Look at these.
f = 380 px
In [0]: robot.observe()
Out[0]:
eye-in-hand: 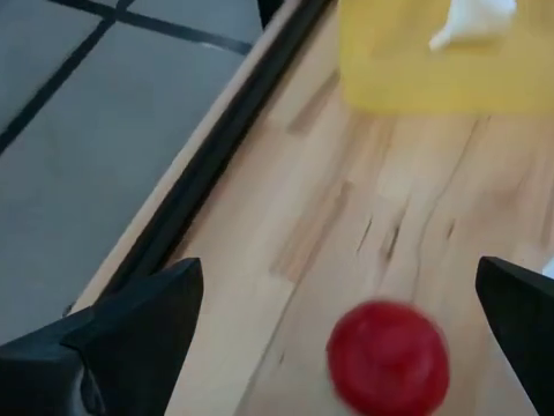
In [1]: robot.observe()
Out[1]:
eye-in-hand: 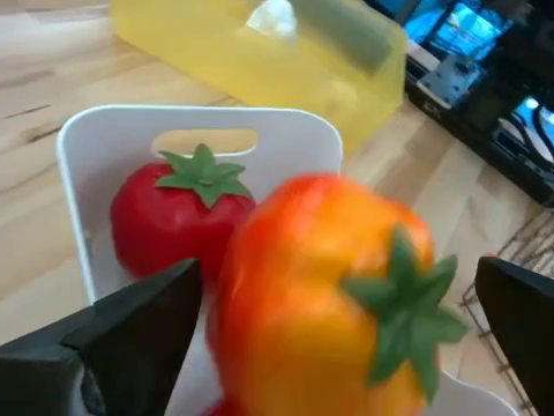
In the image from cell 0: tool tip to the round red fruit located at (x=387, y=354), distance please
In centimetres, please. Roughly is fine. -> I estimate 10 centimetres.
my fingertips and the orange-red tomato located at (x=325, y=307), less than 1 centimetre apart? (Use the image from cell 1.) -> No
